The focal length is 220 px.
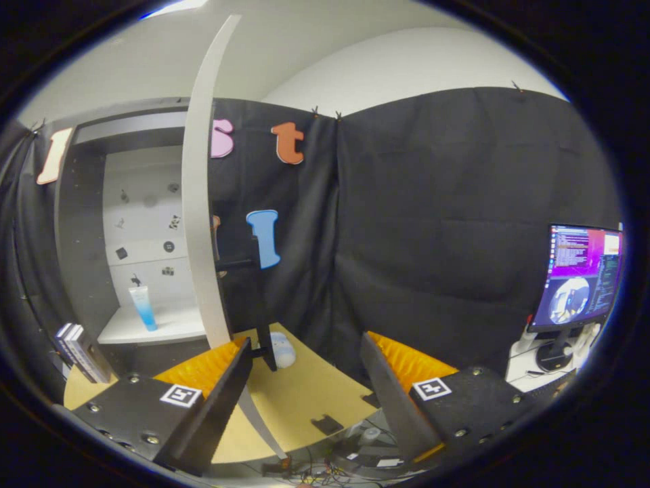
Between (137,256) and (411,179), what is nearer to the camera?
(137,256)

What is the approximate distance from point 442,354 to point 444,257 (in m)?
0.513

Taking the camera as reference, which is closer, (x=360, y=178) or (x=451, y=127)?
(x=451, y=127)

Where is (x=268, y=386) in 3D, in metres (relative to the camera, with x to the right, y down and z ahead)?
(-0.182, 0.563, 0.597)

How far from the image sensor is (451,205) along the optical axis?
76.9 cm

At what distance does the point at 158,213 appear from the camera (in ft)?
1.977

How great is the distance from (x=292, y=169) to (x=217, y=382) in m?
1.158

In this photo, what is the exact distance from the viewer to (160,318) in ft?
1.620

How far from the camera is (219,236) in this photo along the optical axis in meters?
0.894

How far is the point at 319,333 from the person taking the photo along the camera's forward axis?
51.19 inches

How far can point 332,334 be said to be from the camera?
1327 mm

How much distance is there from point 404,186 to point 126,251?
1137 millimetres

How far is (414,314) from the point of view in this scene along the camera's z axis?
910 mm

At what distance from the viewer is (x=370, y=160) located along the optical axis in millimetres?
1035

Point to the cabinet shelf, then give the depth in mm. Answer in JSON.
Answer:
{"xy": [164, 332], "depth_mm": 422}

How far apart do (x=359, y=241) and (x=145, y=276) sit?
973 millimetres

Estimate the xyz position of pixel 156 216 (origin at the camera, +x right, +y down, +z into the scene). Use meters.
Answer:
(-0.573, -0.117, 0.600)

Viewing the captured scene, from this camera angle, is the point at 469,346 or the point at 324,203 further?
the point at 324,203
